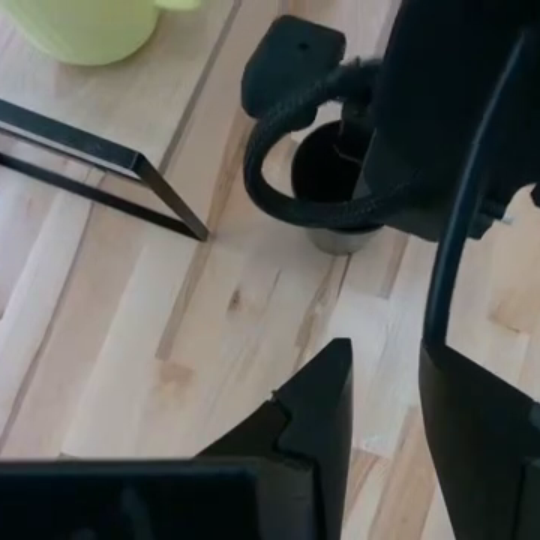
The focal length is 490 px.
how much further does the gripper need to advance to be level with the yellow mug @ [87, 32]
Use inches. 7.3 in
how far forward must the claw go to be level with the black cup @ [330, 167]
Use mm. 254 mm
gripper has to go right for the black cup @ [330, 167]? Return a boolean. False
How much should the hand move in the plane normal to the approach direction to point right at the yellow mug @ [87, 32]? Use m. 0.145 m to the left and 0.089 m up
